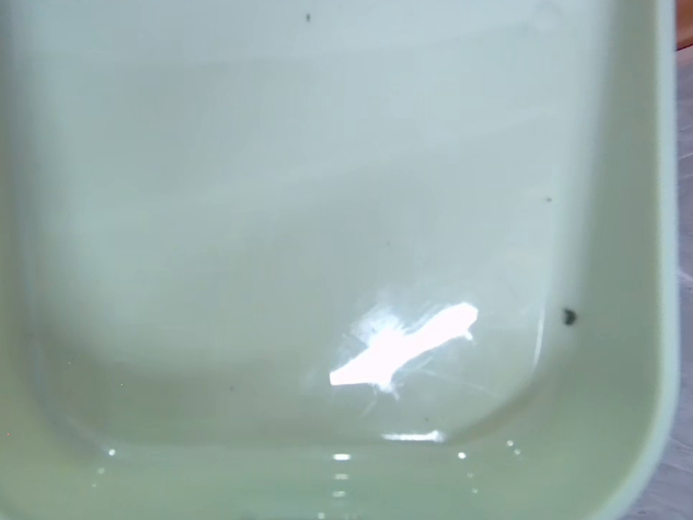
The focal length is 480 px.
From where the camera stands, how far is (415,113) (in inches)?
4.42

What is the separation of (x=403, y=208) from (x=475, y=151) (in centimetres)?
2.1

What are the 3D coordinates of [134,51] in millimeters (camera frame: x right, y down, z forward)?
(-47, -43, 103)

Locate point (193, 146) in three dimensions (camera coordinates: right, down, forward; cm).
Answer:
(-3.5, -2.4, 10.6)

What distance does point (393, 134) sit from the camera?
0.112 m

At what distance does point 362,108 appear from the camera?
0.363ft

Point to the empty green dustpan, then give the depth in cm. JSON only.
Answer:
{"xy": [288, 179], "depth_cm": 10.9}

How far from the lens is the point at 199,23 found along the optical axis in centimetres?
10.5

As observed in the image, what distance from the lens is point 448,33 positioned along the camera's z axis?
111mm

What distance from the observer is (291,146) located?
10.9 centimetres

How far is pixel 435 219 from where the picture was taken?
0.370ft

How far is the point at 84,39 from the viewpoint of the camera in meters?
0.101

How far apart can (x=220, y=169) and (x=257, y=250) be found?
1.9 cm

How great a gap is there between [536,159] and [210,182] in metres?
0.075

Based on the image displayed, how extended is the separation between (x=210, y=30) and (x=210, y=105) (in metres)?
0.015
